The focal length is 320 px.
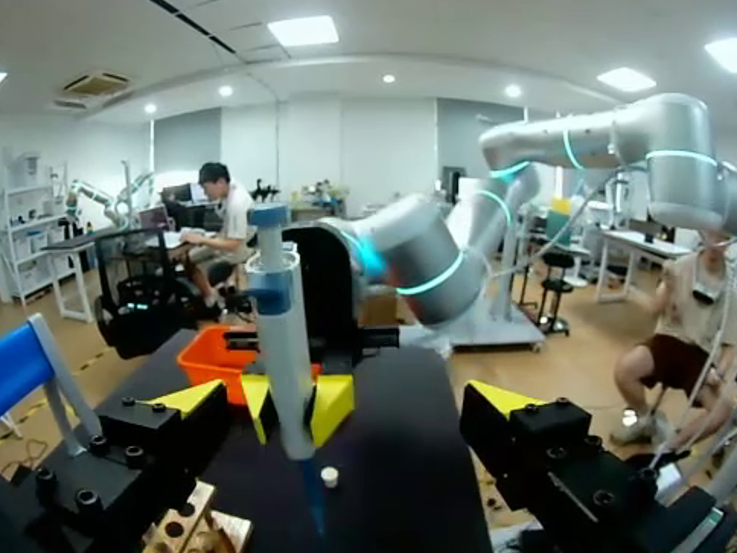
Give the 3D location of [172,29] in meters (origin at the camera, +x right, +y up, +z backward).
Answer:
(-1.665, 2.171, -1.810)

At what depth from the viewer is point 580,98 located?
11.140 ft

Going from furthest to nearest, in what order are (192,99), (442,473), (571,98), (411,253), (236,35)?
(192,99) → (571,98) → (236,35) → (442,473) → (411,253)

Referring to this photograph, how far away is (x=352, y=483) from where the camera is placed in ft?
1.278

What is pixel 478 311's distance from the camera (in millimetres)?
2555

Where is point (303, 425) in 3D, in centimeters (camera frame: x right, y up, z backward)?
(-3.3, -8.1, -15.8)

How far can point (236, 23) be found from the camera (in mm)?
2031

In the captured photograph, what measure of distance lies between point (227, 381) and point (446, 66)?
392.1cm

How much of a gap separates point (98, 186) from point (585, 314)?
6983 mm

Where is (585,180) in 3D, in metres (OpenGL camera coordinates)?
(3.962, 1.672, -4.703)

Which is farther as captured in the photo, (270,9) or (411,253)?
(270,9)

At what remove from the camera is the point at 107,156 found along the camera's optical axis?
393.6cm

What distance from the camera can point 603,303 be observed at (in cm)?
292.8

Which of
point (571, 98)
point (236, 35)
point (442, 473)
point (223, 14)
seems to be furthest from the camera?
point (571, 98)

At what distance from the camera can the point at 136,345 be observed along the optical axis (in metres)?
1.199

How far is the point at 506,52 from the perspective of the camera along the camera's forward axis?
2.684m

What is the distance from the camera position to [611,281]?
3473 millimetres

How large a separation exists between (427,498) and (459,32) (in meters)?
3.424

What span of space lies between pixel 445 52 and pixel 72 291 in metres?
5.428

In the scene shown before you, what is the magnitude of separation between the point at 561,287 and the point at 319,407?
2610mm

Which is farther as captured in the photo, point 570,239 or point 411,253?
point 570,239

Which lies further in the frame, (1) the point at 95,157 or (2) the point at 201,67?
(1) the point at 95,157

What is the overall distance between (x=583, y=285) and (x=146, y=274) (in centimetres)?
440.1
